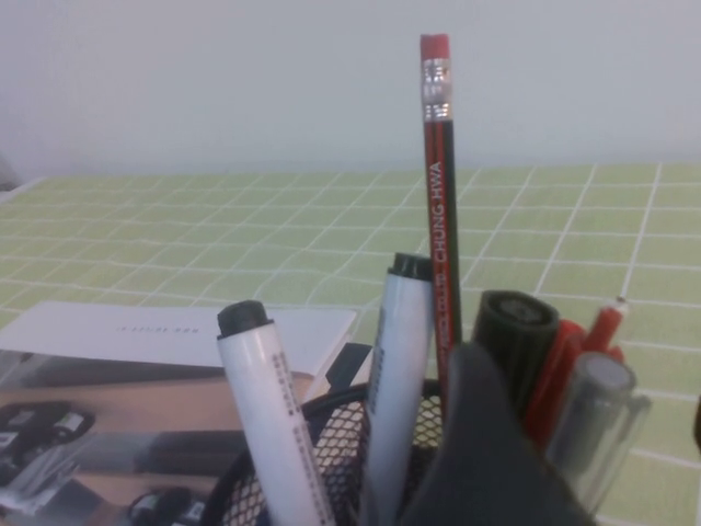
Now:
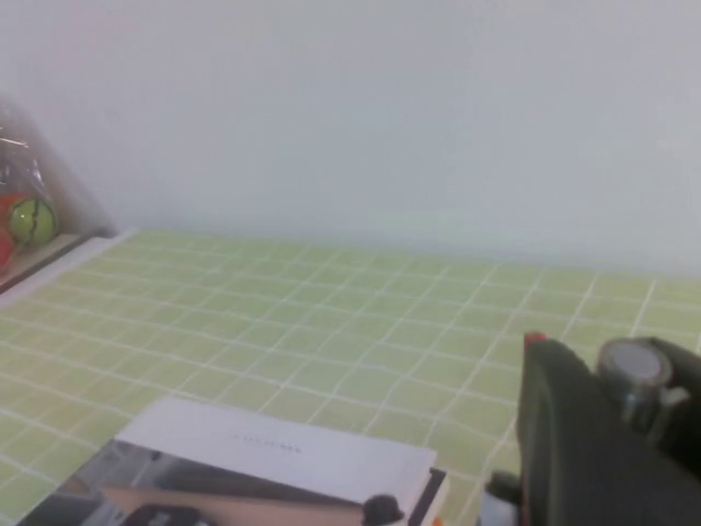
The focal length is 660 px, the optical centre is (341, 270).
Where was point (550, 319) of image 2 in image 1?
[487, 211]
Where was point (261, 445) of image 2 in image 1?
[152, 332]
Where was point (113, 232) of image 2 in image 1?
[17, 185]
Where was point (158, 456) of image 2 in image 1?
[28, 357]
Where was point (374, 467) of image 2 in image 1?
[282, 336]
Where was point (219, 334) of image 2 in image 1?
[127, 261]
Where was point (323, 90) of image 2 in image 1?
out of view
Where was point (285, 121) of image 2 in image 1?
[190, 27]
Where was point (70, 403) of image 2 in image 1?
out of view
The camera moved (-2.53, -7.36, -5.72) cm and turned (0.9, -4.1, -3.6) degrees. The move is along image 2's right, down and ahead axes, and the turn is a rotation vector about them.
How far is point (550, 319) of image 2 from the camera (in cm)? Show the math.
Same point in image 1: (487, 211)
Lens distortion: small
Without the rotation = (487, 211) rotated by (-0.9, 4.1, 3.6) degrees = (540, 231)
Disparity in y = 231 - 319 = -88 px
Pixels from centre = 231 - 270 = -39 px
Depth = (focal length * move down - pixels from centre * move ahead) / disparity = (660 * (-7.36) - (-39) * (-5.72)) / (-88) = (-4857.6 - 223.08) / (-88) = -5080.68 / (-88) = 57.7 cm
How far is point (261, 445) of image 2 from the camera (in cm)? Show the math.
Same point in image 1: (152, 332)
Lens distortion: small
Without the rotation = (152, 332) rotated by (-0.9, 4.1, 3.6) degrees = (198, 331)
Disparity in y = 331 - 445 = -114 px
Pixels from centre = 331 - 270 = 61 px
Depth = (focal length * move down - pixels from centre * move ahead) / disparity = (660 * (-7.36) - 61 * (-5.72)) / (-114) = (-4857.6 - (-348.92)) / (-114) = -4508.68 / (-114) = 39.5 cm
